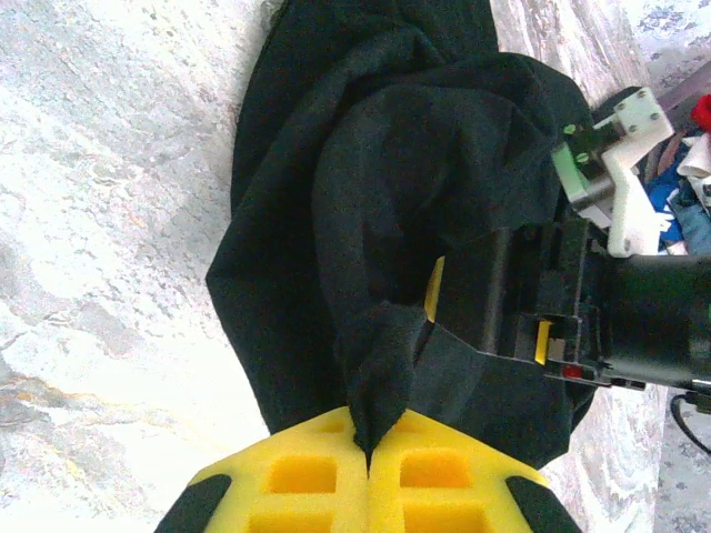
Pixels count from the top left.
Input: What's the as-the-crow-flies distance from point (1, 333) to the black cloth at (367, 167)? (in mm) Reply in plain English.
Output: Around 159 mm.
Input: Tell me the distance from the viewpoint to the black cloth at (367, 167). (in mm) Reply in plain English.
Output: About 215 mm.
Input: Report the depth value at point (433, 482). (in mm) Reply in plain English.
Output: Somewhere near 72 mm.
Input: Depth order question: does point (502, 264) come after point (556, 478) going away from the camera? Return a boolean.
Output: False
